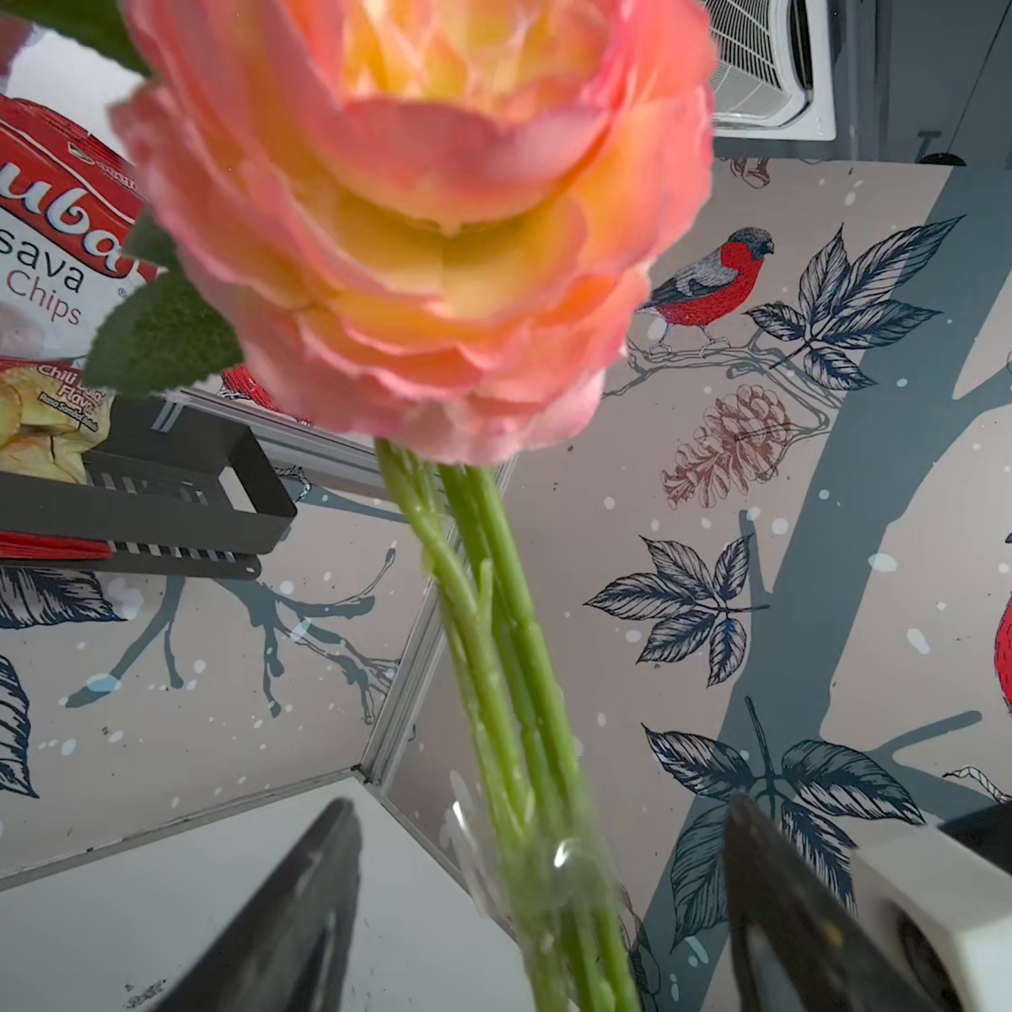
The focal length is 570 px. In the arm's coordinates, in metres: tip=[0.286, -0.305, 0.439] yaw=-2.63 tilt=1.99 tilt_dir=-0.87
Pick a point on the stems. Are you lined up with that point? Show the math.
Stems: pixel (510, 702)
Going straight down, the gripper lands at: (525, 846)
Error right in the image ≈ -0.011 m
Error up in the image ≈ 0.007 m
Image right, in the arm's axes = (cos(yaw), sin(yaw)) = (cos(-2.63), sin(-2.63)) = (-0.872, -0.490)
Image up, in the arm's axes = (-sin(yaw), cos(yaw)) = (0.490, -0.872)
Move = error right · image right + error up · image up = -0.011 · (-0.872, -0.490) + 0.007 · (0.490, -0.872) = (0.013, -0.001) m
New position = tip + move = (0.286, -0.305) + (0.013, -0.001) = (0.299, -0.306) m
Distance to move = √(0.013² + (-0.001)²) = 0.013 m
Lined up (within 0.02 m)? 0.013 < 0.02, so yes
